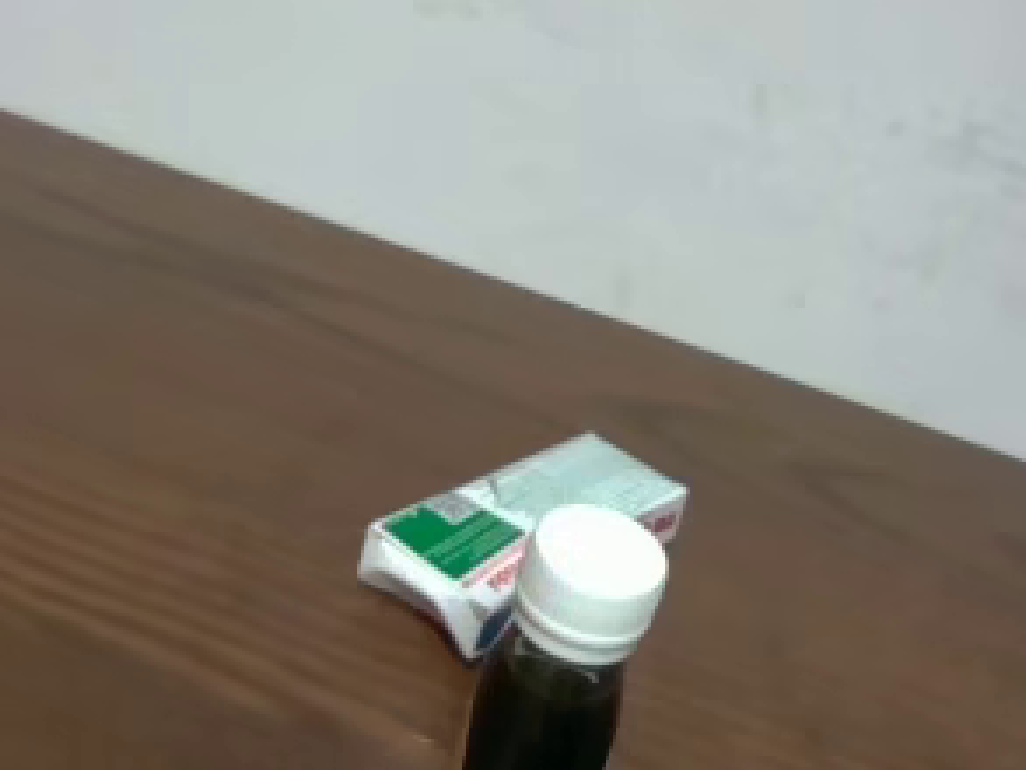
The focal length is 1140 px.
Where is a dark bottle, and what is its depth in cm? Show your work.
Pixel: (593, 572)
Endpoints: (469, 709), (606, 753)
Size in pixels = √((606 − 469)² + (753 − 709)²) = 144 px
Physical size ≈ 3.2 cm
Depth = focal length × physical size / size in pixels = 1140 × 3.2 / 144 = 25.3 cm
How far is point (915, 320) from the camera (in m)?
0.59
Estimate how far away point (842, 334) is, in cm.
60.2
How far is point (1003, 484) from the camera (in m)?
0.59
